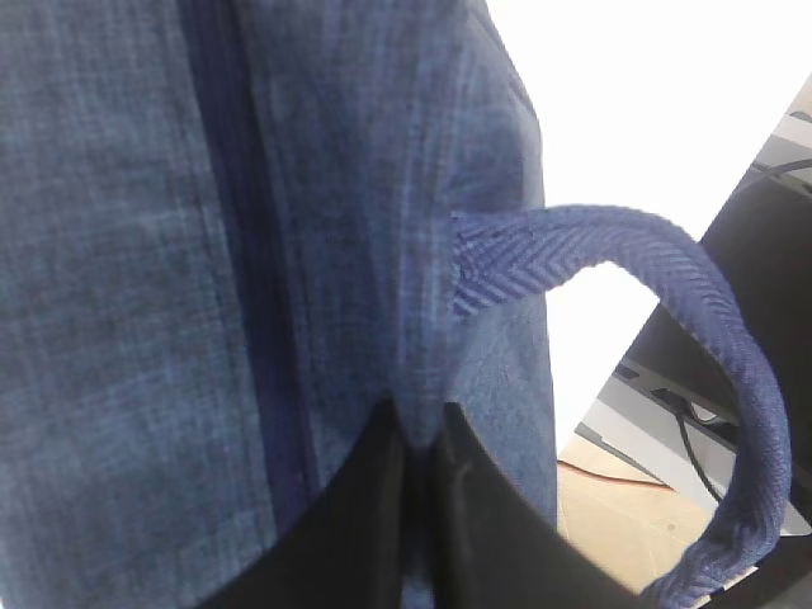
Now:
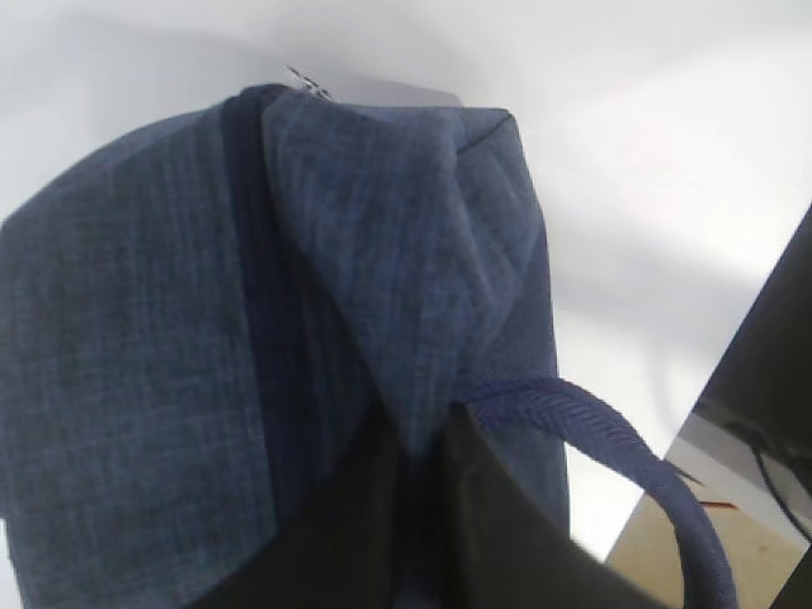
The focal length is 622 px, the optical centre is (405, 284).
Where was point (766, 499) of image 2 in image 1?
[687, 467]
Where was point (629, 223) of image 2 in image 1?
[596, 142]
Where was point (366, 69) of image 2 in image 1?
out of view
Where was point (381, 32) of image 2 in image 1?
out of view
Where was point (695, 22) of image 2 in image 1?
out of view
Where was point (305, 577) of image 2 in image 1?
on the gripper
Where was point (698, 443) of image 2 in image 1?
[626, 412]
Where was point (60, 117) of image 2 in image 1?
out of view
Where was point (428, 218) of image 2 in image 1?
out of view
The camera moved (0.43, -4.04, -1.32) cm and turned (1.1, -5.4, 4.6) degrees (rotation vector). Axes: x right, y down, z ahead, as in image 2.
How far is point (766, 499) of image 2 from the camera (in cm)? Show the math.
Match in image 1: (687, 467)
Lens distortion: small
With the camera's turn undone = (687, 467) rotated by (-1.1, 5.4, -4.6) degrees = (778, 463)
Disparity in y = 463 - 499 = -36 px
Pixels from centre = 463 - 284 = 179 px
Depth = (focal length · move down - pixels from centre · move ahead) / disparity = (622 · (-4.04) - 179 · (-1.32)) / (-36) = (-2512.88 - (-236.28)) / (-36) = -2276.6 / (-36) = 63.2 cm
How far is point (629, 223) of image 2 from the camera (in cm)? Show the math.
Match in image 1: (596, 142)
Lens distortion: small
With the camera's turn undone = (596, 142) rotated by (-1.1, 5.4, -4.6) degrees = (649, 132)
Disparity in y = 132 - 223 = -91 px
Pixels from centre = 132 - 284 = -152 px
Depth = (focal length · move down - pixels from centre · move ahead) / disparity = (622 · (-4.04) - (-152) · (-1.32)) / (-91) = (-2512.88 - 200.64) / (-91) = -2713.52 / (-91) = 29.8 cm
